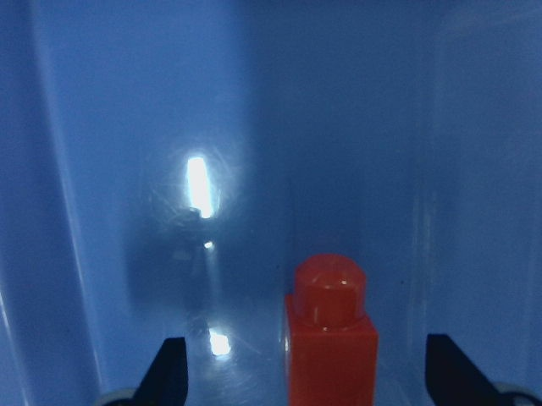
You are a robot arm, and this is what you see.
### How far are the spot at pixel [126, 91] and the block at pixel [333, 338] from each other?
11.6 centimetres

### depth from camera for the block at pixel [333, 338]
13.9 centimetres

### What depth does the camera see the spot at pixel [526, 183] at?
16.1 centimetres

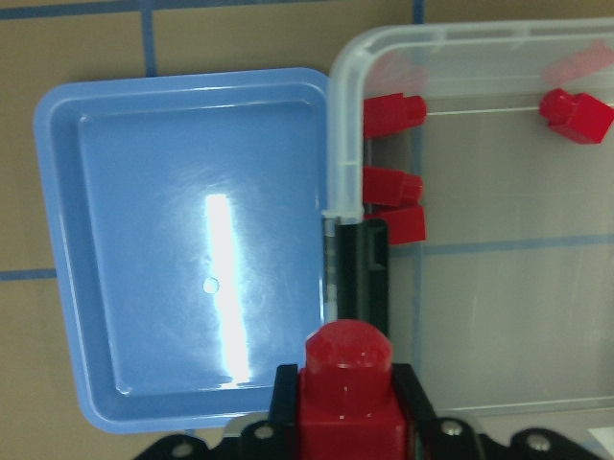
### How far are the held red block at pixel [347, 379] and the black handle at pixel [365, 278] from each other?
13.5 centimetres

### depth from camera for the black handle at pixel [365, 278]
25.7 centimetres

### What depth does the camera see the held red block at pixel [347, 379] at?
12.4 centimetres

